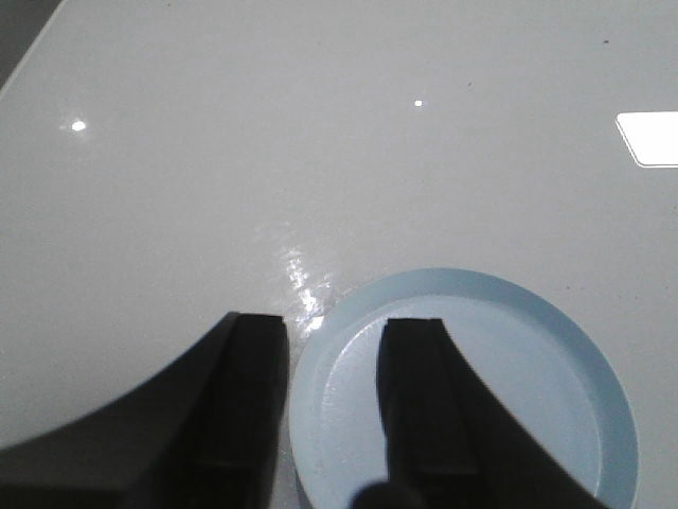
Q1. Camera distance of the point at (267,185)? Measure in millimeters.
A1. 430 mm

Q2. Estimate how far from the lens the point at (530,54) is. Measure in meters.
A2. 0.535 m

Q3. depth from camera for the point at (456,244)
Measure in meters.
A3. 0.383 m

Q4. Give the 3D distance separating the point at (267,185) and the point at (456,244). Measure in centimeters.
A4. 16.0 cm

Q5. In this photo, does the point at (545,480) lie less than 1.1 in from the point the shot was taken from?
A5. nope

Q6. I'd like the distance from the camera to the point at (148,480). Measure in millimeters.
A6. 65 mm

